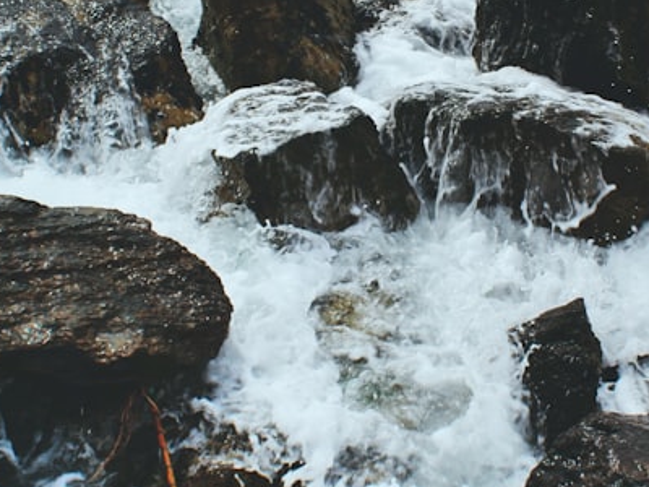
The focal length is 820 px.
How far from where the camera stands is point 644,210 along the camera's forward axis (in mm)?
5418

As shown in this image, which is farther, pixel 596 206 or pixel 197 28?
pixel 197 28

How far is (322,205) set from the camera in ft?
18.3

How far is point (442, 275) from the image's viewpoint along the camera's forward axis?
214 inches

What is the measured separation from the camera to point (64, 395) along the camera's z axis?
14.7ft

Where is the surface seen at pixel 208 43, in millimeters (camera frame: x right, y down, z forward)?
(-1011, -1766, 7038)

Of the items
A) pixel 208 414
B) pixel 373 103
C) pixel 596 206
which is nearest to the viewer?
pixel 208 414

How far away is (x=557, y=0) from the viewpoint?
603cm

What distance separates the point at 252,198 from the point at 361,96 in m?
1.60

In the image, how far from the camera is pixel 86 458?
437 centimetres

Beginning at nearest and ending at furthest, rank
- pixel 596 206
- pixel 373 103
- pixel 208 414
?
pixel 208 414 → pixel 596 206 → pixel 373 103

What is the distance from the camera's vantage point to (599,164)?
211 inches

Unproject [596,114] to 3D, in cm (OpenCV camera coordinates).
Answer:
(191, -91, 562)

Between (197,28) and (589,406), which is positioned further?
(197,28)

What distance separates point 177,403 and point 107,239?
1010 mm

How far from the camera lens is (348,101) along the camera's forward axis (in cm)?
654

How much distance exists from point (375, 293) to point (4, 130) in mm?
3095

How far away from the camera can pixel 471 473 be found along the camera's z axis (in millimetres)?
4427

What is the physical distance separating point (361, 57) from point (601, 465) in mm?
4130

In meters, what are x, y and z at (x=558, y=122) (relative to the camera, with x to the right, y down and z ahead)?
(1.58, -0.83, 5.43)

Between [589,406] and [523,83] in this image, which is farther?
[523,83]

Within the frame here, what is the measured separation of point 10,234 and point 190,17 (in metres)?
3.78

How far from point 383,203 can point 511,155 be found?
941 mm
